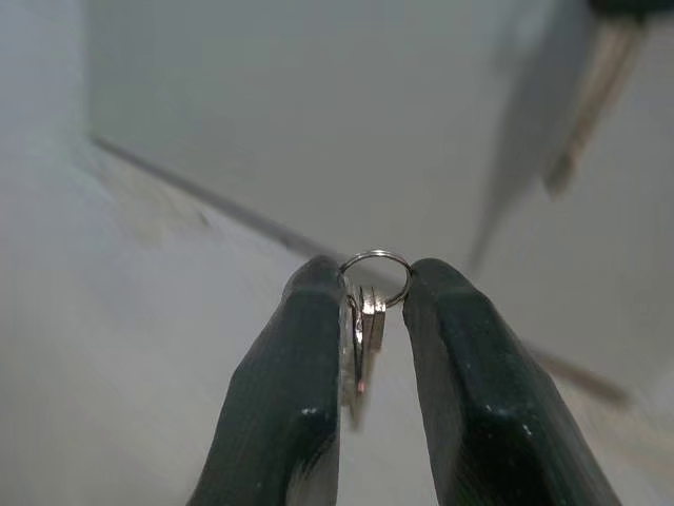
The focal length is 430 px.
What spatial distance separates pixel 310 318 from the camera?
69 mm

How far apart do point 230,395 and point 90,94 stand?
0.21 m

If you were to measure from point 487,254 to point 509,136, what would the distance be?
0.04 m

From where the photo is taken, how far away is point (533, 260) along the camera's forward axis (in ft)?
0.44

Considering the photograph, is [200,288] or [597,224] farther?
[200,288]

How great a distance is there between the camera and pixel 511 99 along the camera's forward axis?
122 mm

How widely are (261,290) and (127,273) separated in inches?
4.07

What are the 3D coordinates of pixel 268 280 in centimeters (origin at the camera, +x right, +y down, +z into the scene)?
(-3.4, 1.4, 19.8)

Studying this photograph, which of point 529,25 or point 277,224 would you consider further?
point 277,224

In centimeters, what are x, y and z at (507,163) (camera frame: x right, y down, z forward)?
(5.0, -2.7, 12.9)

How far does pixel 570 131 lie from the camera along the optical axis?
11.7 cm

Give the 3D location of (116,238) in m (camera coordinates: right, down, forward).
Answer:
(-0.132, -0.008, 0.247)

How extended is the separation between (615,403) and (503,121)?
0.10 meters

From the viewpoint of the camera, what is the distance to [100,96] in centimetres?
21.1

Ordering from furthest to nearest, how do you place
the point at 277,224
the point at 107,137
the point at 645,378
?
the point at 107,137, the point at 277,224, the point at 645,378

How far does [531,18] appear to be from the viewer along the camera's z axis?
114 mm

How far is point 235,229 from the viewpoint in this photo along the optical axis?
0.20 m

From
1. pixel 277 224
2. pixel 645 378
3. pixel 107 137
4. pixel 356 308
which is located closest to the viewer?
pixel 356 308

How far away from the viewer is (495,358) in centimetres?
6.3

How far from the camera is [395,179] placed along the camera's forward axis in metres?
0.15

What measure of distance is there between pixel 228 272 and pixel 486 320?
16.1 cm

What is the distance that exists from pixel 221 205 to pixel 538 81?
0.452ft

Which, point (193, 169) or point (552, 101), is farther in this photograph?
point (193, 169)
